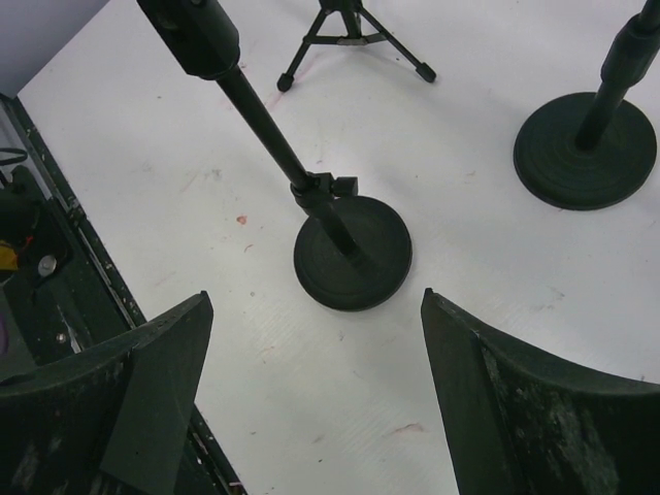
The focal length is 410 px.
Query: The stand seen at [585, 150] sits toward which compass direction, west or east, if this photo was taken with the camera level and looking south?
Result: west
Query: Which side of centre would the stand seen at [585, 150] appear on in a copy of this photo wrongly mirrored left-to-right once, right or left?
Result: left
